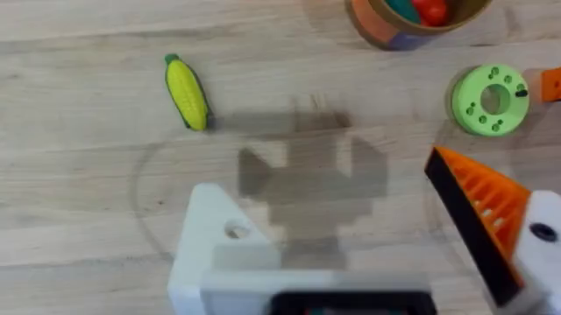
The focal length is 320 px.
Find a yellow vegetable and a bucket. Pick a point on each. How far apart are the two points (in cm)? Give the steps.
Yellow vegetable: at (186, 91), depth ≈ 37.7 cm
Bucket: at (387, 30), depth ≈ 37.2 cm
Difference across the image ≈ 24.6 cm
Depth difference = 37.7 - 37.2 = 0.5 cm
Straight-line distance = √(difference across the image² + depth difference²) = √(24.6² + 0.5²) = 24.6 cm
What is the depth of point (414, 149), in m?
0.42
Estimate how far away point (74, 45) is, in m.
0.41
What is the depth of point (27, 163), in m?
0.40
